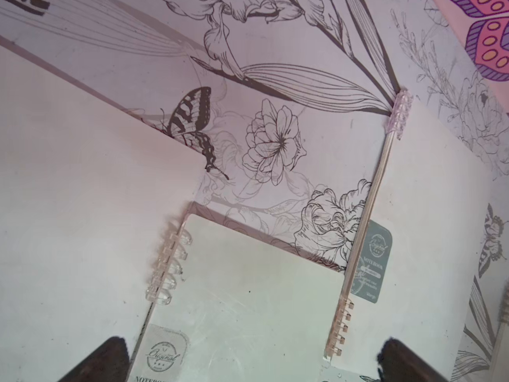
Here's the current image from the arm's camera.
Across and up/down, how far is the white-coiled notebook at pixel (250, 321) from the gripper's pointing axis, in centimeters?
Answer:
0.4 cm to the left, then 8.1 cm down
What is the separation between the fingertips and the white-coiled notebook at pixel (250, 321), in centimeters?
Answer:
11.6 cm
